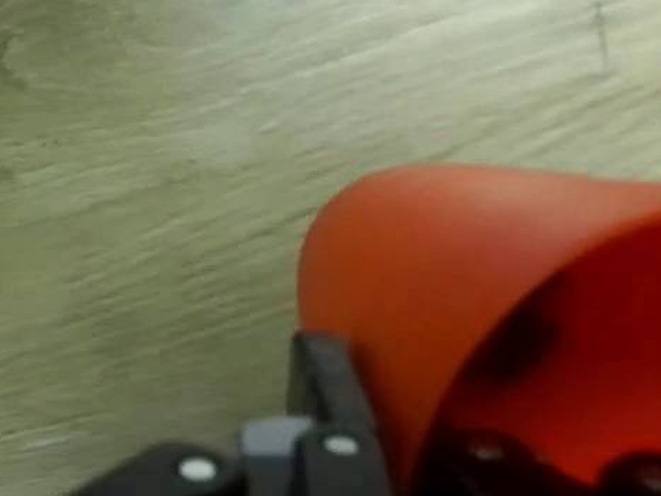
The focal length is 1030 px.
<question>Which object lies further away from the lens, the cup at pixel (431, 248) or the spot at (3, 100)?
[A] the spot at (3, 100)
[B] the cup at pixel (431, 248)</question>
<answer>A</answer>
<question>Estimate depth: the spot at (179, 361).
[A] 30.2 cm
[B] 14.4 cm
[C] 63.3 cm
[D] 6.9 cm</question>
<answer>A</answer>
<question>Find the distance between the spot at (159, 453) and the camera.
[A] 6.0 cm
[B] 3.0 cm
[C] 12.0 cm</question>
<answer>C</answer>
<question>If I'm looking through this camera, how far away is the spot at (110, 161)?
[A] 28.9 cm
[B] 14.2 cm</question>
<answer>A</answer>
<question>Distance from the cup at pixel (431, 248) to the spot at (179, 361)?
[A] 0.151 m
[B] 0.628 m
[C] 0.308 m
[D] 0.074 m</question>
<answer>A</answer>
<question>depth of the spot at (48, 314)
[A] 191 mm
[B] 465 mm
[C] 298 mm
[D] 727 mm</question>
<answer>C</answer>
